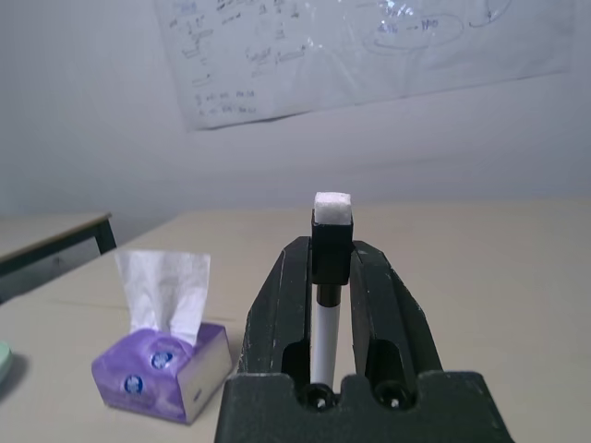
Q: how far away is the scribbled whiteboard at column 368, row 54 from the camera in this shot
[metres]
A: 1.33
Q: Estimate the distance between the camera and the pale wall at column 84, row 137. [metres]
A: 1.84
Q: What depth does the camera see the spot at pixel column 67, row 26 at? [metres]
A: 1.64
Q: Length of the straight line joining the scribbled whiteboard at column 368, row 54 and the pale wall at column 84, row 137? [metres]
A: 1.44
